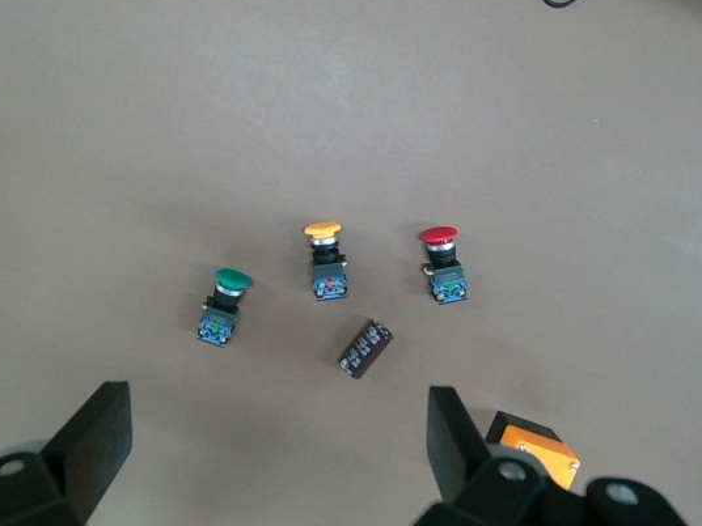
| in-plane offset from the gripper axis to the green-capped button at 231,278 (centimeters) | left by 8 / down by 5 |
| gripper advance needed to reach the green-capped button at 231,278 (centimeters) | 37 |
